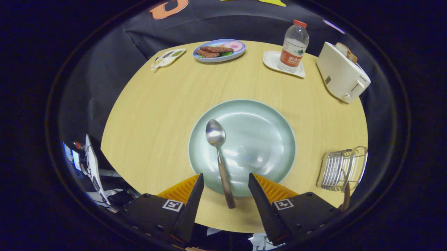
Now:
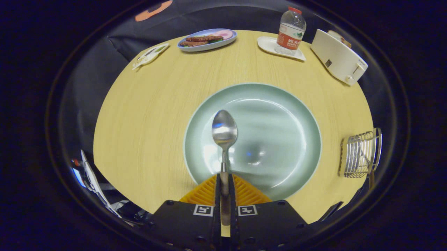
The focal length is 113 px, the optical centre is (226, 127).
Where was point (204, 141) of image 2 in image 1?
[203, 142]
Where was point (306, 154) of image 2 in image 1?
[283, 163]
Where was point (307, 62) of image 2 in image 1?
[306, 79]
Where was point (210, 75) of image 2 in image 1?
[216, 88]
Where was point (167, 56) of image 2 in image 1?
[183, 62]
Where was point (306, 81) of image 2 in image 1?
[300, 98]
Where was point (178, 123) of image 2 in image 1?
[186, 125]
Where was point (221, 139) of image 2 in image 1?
[214, 140]
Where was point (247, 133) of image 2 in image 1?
[236, 139]
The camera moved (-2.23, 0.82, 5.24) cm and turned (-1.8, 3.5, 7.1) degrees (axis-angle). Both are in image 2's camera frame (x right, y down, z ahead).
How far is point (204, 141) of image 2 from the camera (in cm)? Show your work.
Match in image 1: (203, 142)
Lens distortion: small
Without the rotation = (203, 142) rotated by (1.8, -3.5, -7.1) degrees = (198, 142)
Shift in x = 198 - 204 = -6 px, too small to triangulate
Depth by eye ≈ 16.5 cm
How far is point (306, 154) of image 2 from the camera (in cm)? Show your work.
Match in image 1: (283, 163)
Lens distortion: too large to triangulate
Depth by eye ≈ 14.1 cm
